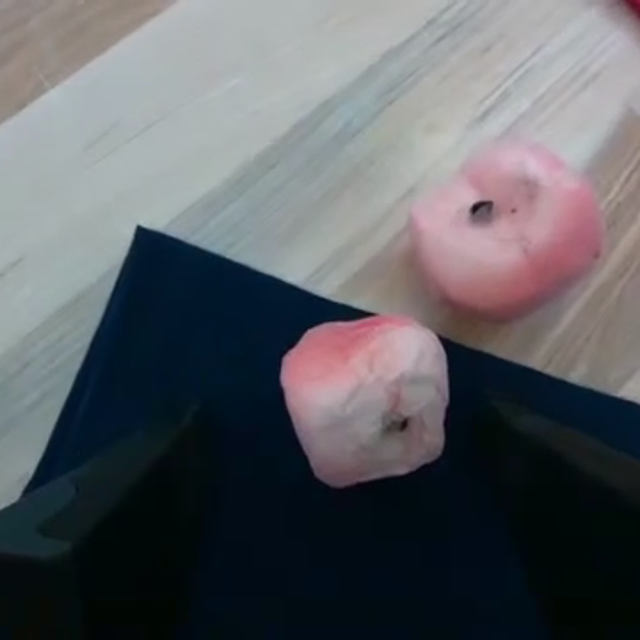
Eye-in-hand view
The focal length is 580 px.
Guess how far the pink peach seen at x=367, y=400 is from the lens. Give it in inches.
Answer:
3.5 in
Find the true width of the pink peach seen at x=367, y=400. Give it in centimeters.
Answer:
2.6 cm
